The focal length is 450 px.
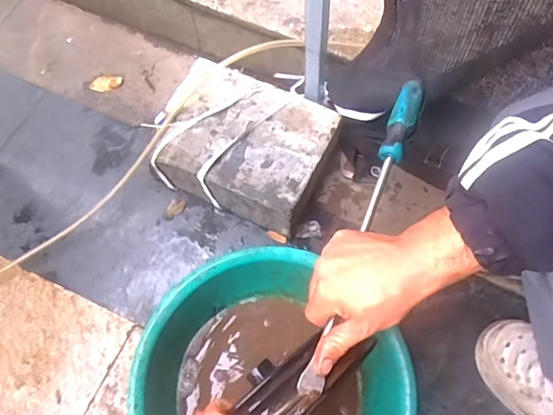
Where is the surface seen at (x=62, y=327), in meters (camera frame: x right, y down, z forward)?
(-0.331, 0.186, 0.688)

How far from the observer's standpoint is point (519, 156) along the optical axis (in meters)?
0.344

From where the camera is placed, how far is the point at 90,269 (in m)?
0.714

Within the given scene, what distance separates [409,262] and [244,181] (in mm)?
340

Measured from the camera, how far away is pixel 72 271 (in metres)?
0.714

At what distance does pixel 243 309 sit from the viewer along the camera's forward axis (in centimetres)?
69.2

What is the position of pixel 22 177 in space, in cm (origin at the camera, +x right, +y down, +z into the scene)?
(-44.9, -5.2, 78.7)

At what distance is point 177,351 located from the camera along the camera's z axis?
2.041 feet

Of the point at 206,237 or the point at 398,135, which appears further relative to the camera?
the point at 206,237

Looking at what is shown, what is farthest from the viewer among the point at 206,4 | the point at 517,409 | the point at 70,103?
the point at 70,103

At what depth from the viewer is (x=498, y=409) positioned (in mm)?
657

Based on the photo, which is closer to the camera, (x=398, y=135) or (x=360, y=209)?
(x=398, y=135)

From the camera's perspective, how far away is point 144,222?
29.83 inches

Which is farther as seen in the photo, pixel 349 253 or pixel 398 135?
pixel 398 135

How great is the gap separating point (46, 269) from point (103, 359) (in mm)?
177

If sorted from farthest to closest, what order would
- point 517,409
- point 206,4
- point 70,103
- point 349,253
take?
1. point 70,103
2. point 206,4
3. point 517,409
4. point 349,253

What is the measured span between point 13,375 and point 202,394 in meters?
0.287

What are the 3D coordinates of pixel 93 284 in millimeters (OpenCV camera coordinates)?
(-291, 123, 709)

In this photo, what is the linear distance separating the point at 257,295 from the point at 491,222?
0.416m

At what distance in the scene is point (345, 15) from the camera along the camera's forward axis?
72.9 cm

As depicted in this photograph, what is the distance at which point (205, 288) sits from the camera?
0.620 meters

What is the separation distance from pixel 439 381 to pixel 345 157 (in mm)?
391

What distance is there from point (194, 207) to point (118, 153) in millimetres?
181
